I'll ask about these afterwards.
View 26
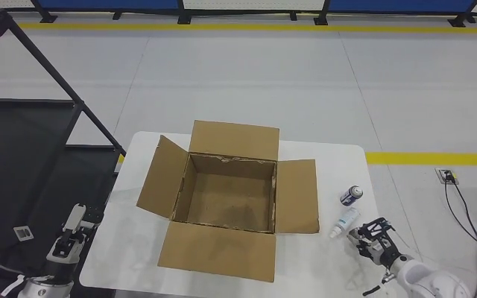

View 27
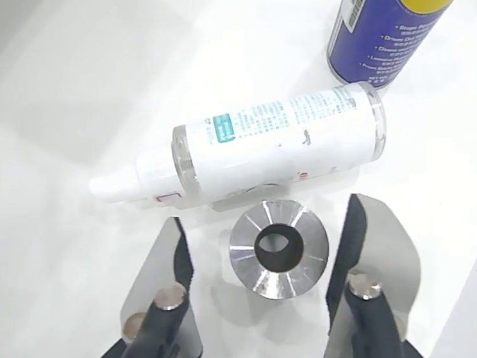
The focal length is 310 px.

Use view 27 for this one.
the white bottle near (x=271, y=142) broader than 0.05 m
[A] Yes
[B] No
[B] No
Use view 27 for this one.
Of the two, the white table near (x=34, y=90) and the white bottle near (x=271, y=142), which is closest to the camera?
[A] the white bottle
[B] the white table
[A] the white bottle
